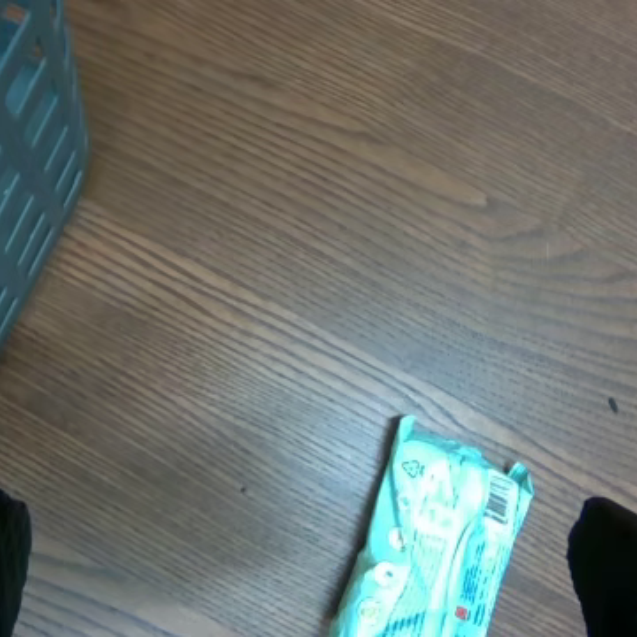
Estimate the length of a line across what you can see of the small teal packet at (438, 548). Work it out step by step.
Actual size ≈ 7.2 cm
Edge pixels: (369, 525), (505, 570)
Size in the image = √((505 - 369)² + (570 - 525)²) = 143 px
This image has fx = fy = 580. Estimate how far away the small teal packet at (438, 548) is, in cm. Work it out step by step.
Depth = focal length × actual size / size in the image = 580 × 7.2 / 143 = 29.2 cm
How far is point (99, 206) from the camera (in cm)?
32.6
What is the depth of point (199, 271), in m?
0.325
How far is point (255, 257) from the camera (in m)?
0.330
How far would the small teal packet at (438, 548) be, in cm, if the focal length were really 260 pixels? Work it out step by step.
Depth = focal length × actual size / size in the image = 260 × 7.2 / 143 = 13.1 cm
